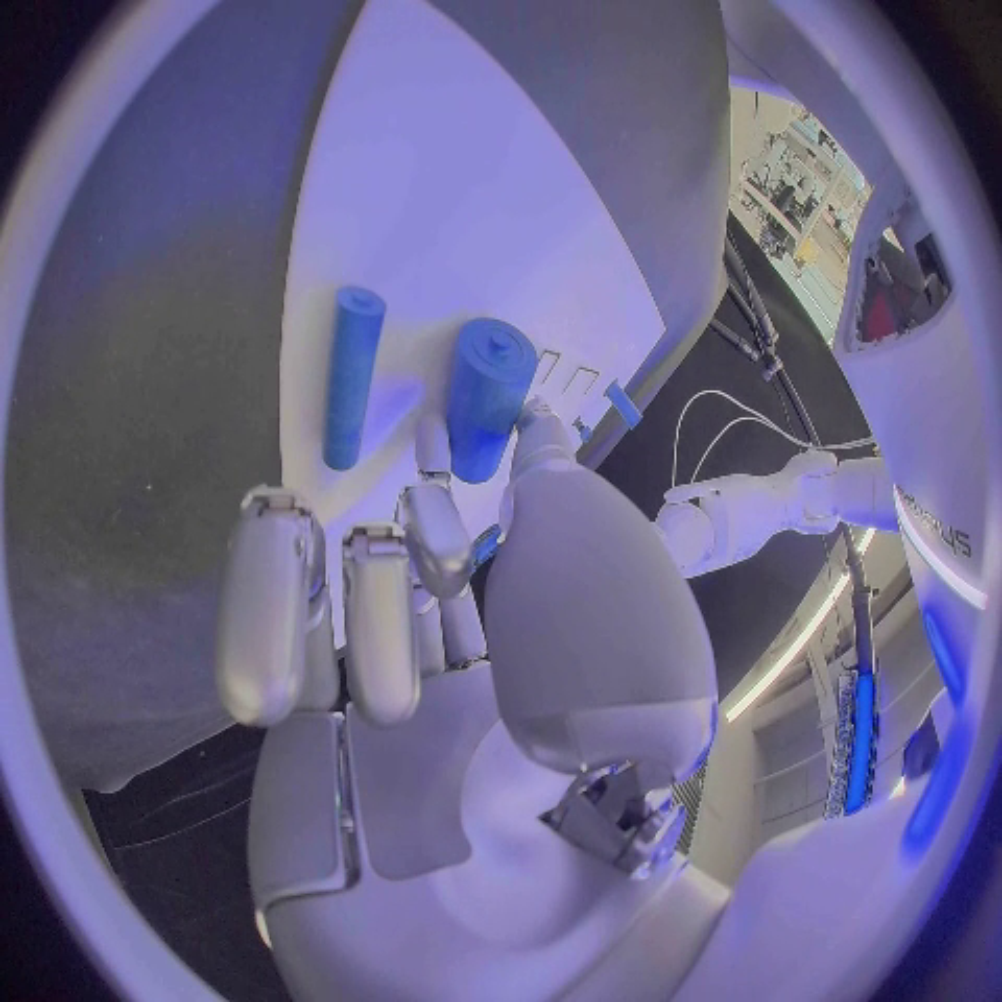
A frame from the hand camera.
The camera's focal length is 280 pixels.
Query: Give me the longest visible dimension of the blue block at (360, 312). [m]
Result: 0.047
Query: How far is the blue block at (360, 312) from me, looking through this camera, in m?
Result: 0.061
